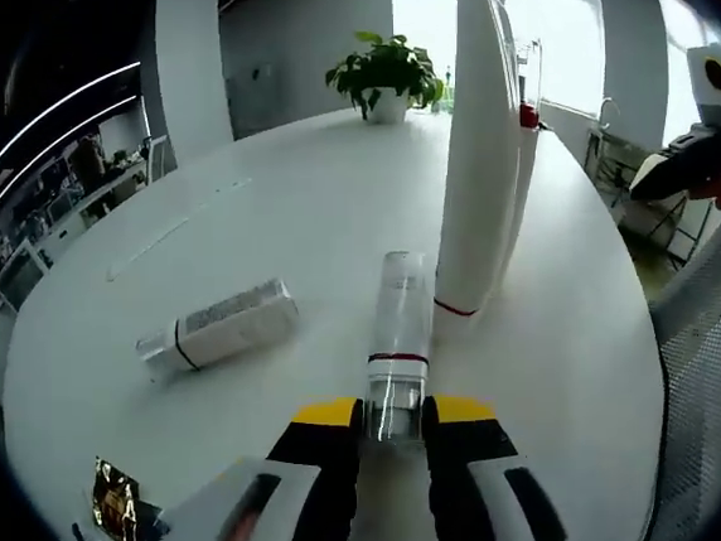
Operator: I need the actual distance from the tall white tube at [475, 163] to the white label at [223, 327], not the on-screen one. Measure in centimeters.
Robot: 15.6 cm
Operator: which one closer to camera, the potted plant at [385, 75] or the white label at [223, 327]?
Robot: the white label
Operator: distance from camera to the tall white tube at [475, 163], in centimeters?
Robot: 8.0 cm
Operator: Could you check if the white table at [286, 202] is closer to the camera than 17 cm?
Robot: no
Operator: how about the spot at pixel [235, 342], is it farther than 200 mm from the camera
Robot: no
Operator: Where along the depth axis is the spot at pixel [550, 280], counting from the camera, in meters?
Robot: 0.179 m
